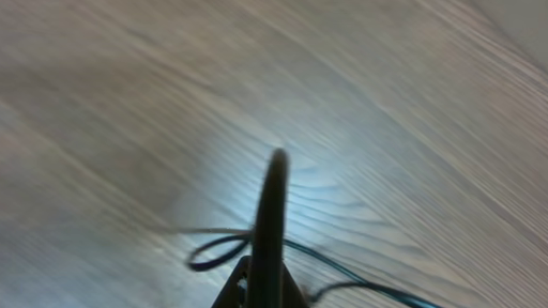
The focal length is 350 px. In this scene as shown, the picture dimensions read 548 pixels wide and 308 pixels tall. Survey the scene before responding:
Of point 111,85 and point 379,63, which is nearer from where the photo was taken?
point 111,85

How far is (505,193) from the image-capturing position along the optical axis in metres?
0.39

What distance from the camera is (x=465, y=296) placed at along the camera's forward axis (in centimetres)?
37.3

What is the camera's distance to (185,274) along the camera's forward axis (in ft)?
1.01

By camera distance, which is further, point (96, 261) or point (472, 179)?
point (472, 179)

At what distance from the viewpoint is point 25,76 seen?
11.20 inches

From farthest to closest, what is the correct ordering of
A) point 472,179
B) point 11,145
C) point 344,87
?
point 472,179
point 344,87
point 11,145

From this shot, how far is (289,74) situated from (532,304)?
37.2 centimetres

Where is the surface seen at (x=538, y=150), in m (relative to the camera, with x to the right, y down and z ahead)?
(0.304, -0.004, 0.403)

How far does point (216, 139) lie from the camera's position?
319mm

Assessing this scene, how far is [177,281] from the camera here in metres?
0.31

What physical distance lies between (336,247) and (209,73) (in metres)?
0.21

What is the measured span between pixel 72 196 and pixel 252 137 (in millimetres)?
163

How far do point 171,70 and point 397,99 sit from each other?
228mm

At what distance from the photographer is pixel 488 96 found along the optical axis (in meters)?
0.39

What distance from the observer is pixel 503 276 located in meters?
0.39

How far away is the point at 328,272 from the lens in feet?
1.11

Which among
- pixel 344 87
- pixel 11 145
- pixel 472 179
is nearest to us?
pixel 11 145

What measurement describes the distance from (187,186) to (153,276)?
8.4cm

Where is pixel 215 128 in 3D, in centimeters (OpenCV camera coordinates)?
(-5.4, -2.3, 32.0)

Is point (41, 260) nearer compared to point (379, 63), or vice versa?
point (41, 260)

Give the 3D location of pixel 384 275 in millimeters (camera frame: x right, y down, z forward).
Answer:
(111, 122, 353)

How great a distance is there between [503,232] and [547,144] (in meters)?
0.12
